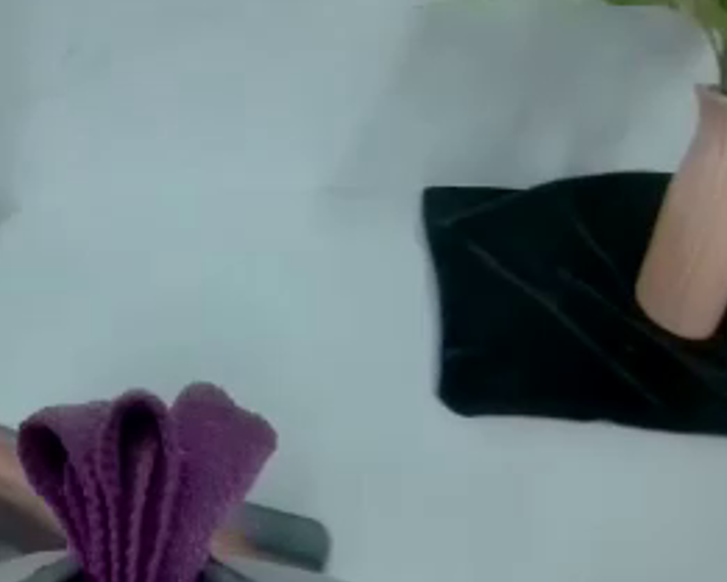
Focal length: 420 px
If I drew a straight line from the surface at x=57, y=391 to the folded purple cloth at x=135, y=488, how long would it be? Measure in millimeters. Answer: 179
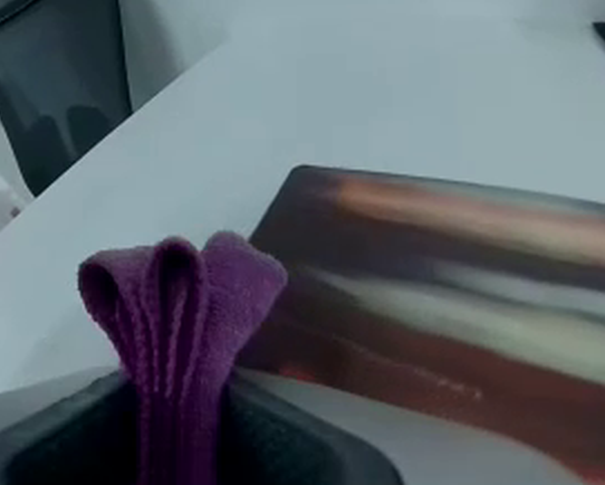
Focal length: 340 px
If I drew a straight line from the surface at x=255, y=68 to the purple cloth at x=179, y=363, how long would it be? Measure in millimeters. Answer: 396
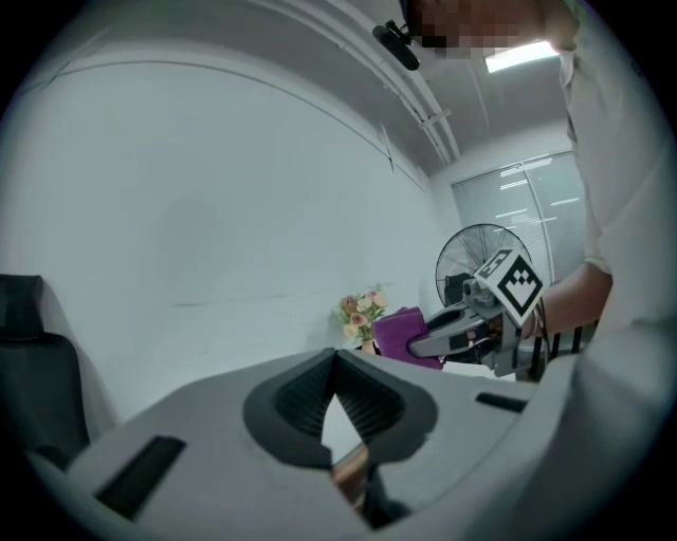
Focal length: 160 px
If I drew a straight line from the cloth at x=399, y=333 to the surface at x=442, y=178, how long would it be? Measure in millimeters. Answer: 2818
